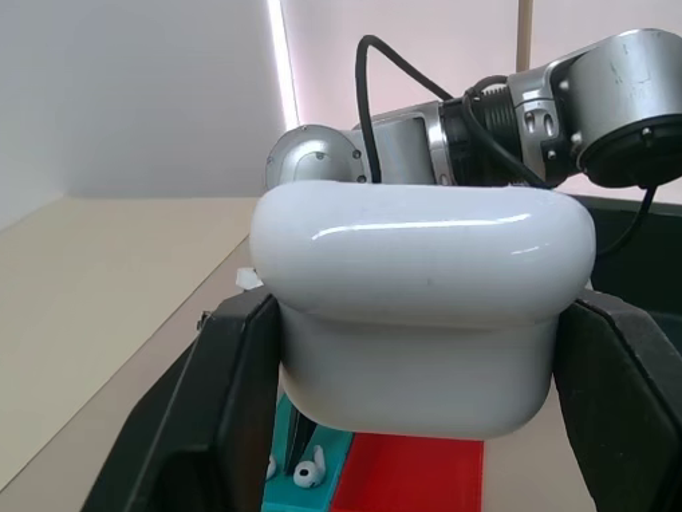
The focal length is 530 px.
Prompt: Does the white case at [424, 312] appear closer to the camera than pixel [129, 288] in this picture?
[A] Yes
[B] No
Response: [A]

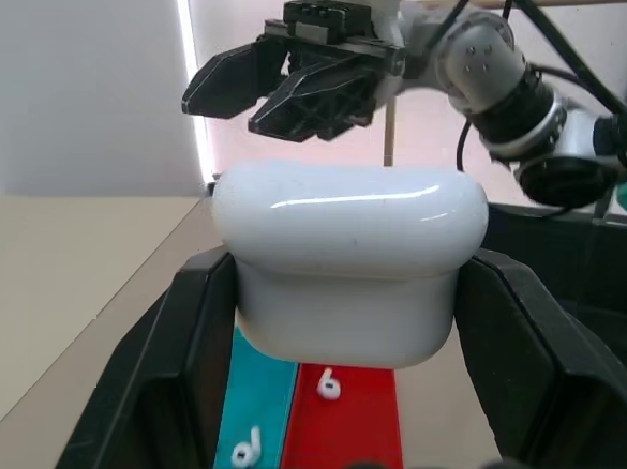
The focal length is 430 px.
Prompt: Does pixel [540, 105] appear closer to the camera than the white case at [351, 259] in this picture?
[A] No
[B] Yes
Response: [A]

